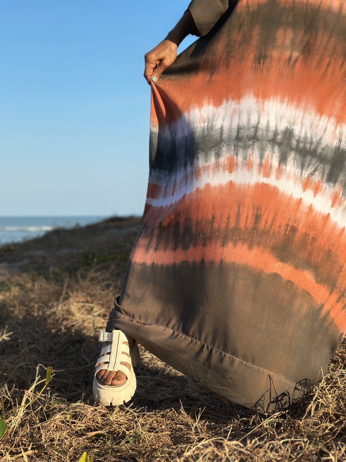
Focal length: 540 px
Measure how far the white chunky sandal at x=115, y=364 and the sandal strap at x=114, y=352 are from each other.
Around 0.03 m
I'd like the distance from the camera to the sandal strap at x=114, y=352.
Around 1.38 m
Quick one: depth of the white chunky sandal at x=115, y=364?
Around 1.37 m
How far away does the spot at pixel x=314, y=325 sit from the point where this was shot?
Around 1.31 m
what is distance of the spot at pixel x=333, y=107 to the camera
Around 1.34 m
Need depth of the spot at pixel x=335, y=312 from the camera.
Around 1.33 m
